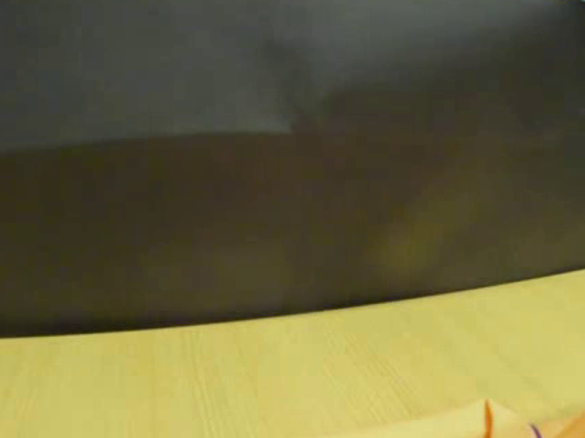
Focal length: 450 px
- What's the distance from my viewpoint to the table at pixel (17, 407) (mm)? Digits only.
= 238
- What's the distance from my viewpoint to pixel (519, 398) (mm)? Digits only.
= 282
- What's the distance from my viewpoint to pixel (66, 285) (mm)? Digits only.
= 327
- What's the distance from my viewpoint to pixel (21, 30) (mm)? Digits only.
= 257
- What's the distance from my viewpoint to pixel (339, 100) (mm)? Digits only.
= 343
